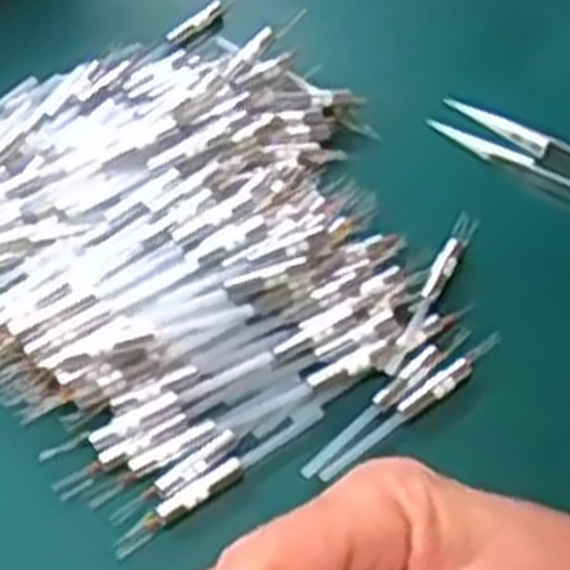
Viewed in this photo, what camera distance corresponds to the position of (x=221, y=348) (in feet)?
1.250

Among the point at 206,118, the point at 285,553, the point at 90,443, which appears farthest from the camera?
the point at 206,118

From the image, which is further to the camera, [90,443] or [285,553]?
[90,443]

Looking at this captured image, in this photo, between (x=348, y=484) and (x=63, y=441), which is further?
(x=63, y=441)

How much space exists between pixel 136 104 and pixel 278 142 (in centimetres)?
5.2

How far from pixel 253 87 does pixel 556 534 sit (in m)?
0.212

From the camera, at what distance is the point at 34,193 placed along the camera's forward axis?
40.3 cm

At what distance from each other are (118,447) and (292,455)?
53 mm

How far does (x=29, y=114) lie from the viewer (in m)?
0.424

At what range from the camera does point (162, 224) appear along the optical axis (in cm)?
39.1

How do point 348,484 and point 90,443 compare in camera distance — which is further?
point 90,443

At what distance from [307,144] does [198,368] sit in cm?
9.6

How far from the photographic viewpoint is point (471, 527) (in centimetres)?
28.1

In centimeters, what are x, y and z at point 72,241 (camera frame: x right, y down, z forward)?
(-7.0, -1.4, 39.3)

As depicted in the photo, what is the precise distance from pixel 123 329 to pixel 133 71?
4.56 inches

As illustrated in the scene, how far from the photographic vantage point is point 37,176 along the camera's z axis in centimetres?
40.6

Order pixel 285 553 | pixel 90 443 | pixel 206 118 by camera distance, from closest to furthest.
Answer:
1. pixel 285 553
2. pixel 90 443
3. pixel 206 118

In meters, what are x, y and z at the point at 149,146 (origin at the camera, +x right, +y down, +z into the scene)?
(-0.046, -0.047, 0.406)

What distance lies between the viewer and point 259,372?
38.2cm

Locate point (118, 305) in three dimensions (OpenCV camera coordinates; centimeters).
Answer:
(-5.2, 0.6, 37.6)

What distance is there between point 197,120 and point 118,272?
0.066 meters

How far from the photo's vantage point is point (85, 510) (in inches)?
14.24

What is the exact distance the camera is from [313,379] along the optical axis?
380 millimetres
